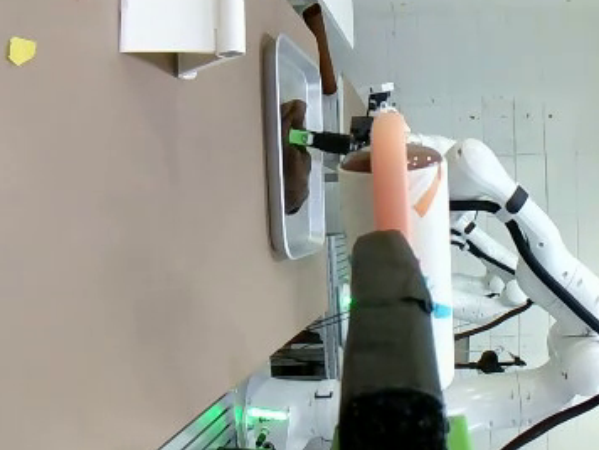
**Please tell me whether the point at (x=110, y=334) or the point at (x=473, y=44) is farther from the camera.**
the point at (x=473, y=44)

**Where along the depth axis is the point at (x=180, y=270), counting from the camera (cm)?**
61.0cm

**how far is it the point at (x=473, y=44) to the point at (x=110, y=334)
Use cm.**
425.2cm

